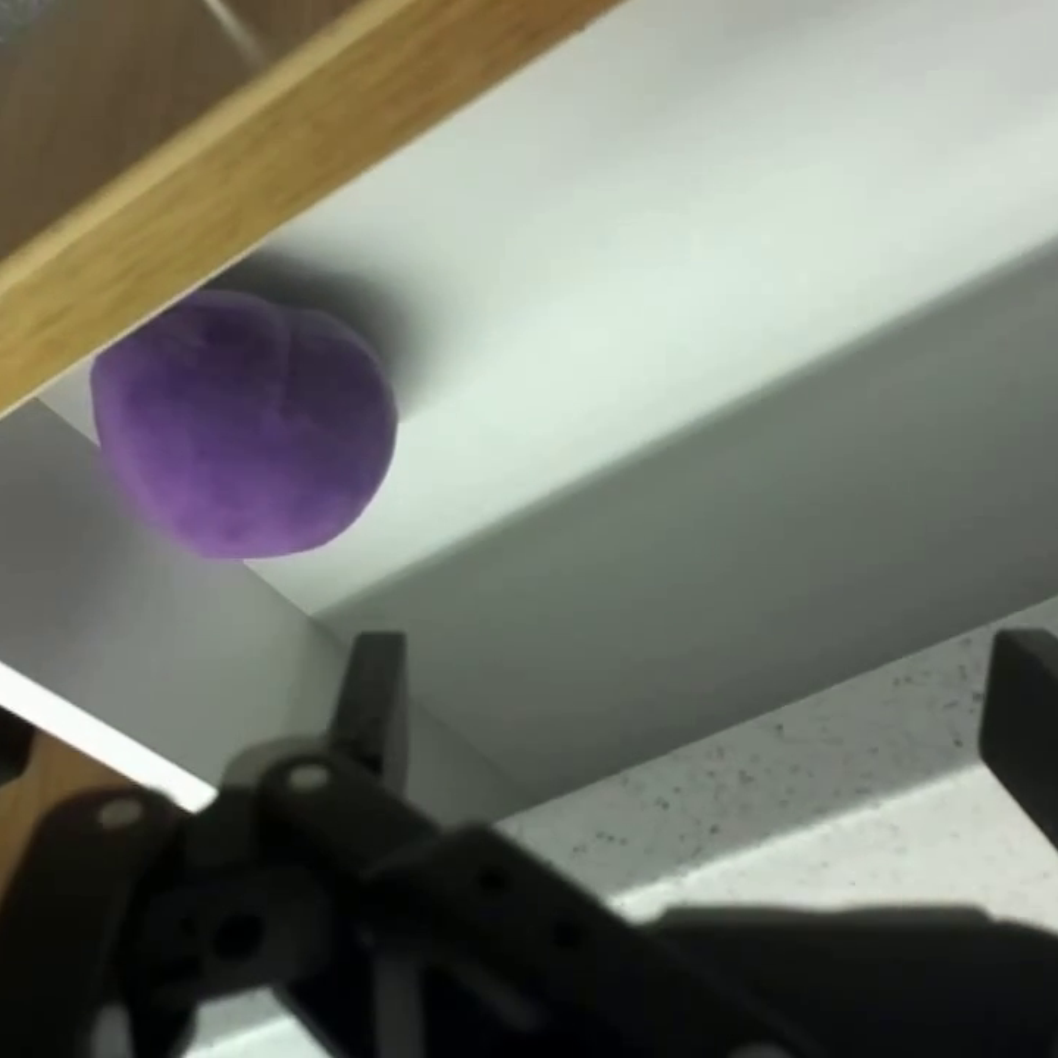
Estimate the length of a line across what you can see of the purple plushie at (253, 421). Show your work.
Physical size: about 7.1 cm
Edge pixels: (136, 500), (367, 346)
Size in pixels = sqrt((367 - 136)^2 + (500 - 346)^2) = 278 px
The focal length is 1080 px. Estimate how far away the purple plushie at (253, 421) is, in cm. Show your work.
Depth = focal length * physical size / size in pixels = 1080 * 7.1 / 278 = 27.6 cm
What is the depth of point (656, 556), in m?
0.39
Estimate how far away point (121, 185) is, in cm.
14.8
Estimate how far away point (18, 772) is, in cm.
40.8
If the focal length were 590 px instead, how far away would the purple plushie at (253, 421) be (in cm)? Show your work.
Depth = focal length * physical size / size in pixels = 590 * 7.1 / 278 = 15.1 cm
